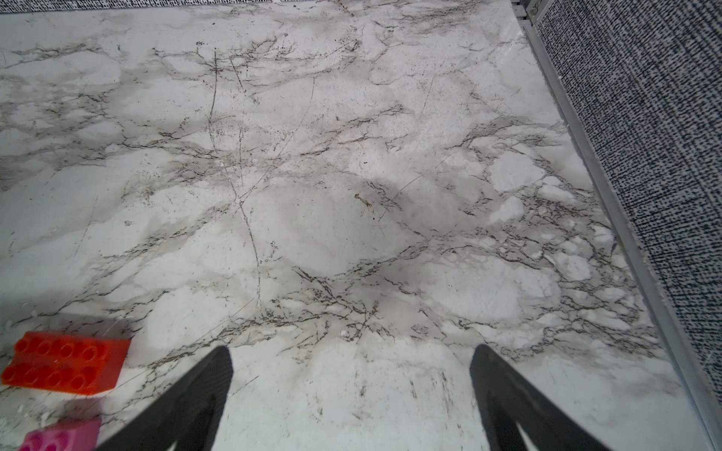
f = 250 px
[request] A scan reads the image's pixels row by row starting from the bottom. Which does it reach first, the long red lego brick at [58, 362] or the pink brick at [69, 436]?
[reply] the pink brick
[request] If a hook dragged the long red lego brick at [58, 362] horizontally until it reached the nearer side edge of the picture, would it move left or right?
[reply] left
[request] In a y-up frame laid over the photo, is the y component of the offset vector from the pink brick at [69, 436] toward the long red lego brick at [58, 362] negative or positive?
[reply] positive
